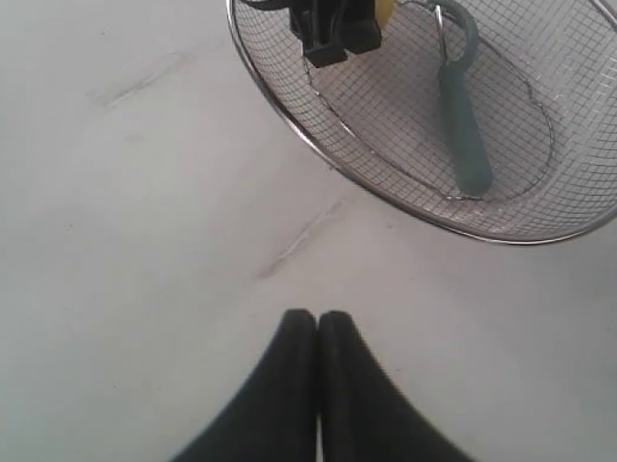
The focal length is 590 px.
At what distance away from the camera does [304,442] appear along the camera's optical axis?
0.246ft

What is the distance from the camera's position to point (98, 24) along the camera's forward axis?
18.60 inches

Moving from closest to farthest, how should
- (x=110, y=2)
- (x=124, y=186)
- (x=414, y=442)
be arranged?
(x=414, y=442) → (x=124, y=186) → (x=110, y=2)

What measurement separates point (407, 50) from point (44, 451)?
1.237 feet

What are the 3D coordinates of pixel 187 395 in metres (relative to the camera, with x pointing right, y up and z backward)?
(-0.078, -0.106, -0.389)

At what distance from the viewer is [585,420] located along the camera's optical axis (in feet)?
1.241

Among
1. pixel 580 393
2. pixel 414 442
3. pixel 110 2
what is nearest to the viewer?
pixel 414 442

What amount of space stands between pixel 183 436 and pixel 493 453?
0.193m

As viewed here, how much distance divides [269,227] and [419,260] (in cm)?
10.7

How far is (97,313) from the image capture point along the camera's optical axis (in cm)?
40.6

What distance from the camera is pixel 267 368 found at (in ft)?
0.303

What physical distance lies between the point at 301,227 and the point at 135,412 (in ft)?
0.531

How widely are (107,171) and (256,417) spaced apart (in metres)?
0.390

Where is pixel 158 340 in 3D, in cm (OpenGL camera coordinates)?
(-10.0, -7.3, -39.9)

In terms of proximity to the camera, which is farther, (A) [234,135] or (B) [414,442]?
(A) [234,135]

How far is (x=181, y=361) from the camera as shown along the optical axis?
39.5 centimetres

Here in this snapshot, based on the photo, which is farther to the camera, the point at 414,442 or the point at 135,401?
the point at 135,401

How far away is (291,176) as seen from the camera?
430 mm

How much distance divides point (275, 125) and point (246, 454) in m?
0.387

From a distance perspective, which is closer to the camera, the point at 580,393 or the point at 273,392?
the point at 273,392

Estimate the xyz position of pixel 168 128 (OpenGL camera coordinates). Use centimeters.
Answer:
(-10.6, 7.8, -44.4)

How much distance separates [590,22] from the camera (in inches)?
15.80

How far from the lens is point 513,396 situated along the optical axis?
0.384 meters
